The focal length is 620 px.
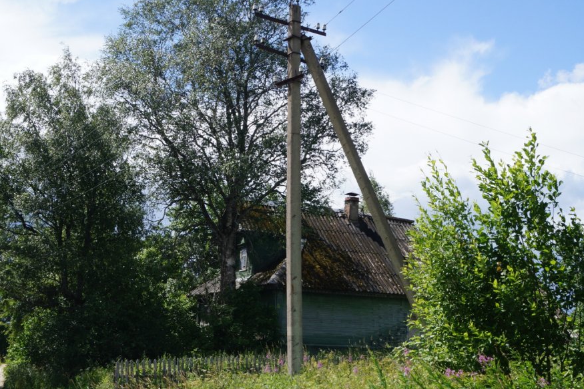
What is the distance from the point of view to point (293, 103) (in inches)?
460

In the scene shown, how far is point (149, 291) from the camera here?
2357 centimetres

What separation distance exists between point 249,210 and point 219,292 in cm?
356

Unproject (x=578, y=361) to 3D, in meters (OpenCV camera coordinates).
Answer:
(2.65, 1.55, 5.69)

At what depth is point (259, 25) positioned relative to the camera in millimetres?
24863

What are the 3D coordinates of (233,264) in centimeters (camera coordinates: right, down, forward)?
(-241, 289, 2538)

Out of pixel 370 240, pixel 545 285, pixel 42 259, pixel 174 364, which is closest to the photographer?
pixel 545 285

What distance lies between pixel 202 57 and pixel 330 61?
5.39 metres

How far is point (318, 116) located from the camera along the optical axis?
25241 mm

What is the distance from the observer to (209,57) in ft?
78.1

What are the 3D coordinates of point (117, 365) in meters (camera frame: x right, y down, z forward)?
(-4.34, 4.26, 15.06)

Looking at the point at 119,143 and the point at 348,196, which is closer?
the point at 119,143

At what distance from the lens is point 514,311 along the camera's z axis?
5782 mm

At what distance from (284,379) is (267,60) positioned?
17.6 metres

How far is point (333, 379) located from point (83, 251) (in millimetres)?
18300

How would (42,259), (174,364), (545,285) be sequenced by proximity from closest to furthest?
(545,285) < (174,364) < (42,259)

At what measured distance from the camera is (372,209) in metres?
11.1

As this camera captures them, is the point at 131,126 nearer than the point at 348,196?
Yes

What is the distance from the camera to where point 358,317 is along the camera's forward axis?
87.0 ft

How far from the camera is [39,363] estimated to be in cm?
2274

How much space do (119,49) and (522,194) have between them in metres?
22.5

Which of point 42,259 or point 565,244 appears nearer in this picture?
point 565,244

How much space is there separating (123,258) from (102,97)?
6722 mm
